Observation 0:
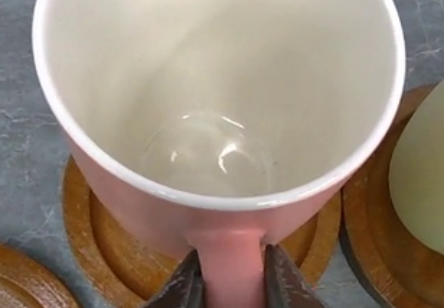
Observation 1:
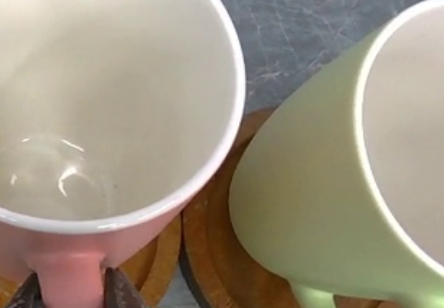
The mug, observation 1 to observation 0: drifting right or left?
right
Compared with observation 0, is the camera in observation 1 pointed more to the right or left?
right
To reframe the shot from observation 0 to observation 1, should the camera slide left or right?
right
